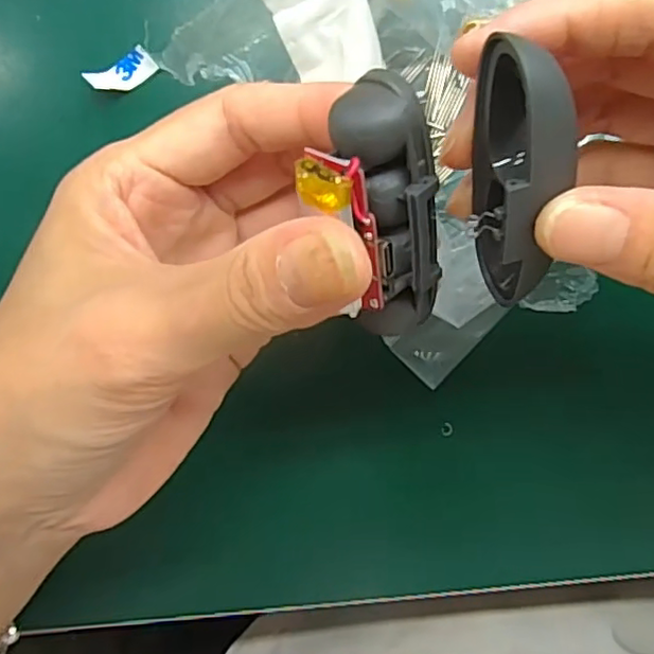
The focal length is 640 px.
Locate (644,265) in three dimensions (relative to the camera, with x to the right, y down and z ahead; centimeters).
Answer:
(6.4, -1.4, 12.9)

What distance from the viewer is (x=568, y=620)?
1.098 ft

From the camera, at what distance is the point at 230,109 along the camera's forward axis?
0.15 m

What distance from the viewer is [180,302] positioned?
130mm

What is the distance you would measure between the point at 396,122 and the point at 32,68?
0.18 m

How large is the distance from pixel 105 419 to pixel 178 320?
0.094 feet

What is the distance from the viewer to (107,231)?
0.15 metres

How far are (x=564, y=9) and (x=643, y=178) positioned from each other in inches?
2.49

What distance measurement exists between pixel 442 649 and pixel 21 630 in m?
0.19

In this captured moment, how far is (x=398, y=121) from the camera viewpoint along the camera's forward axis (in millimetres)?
122

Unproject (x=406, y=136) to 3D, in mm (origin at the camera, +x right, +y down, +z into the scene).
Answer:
(16, -39, 124)

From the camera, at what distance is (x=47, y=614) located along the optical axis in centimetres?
26.3

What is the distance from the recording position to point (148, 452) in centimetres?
17.8

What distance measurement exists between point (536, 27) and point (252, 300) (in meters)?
0.08

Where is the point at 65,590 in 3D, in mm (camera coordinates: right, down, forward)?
(-101, 97, 270)

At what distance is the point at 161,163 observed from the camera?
0.15 m

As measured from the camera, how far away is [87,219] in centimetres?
15.2
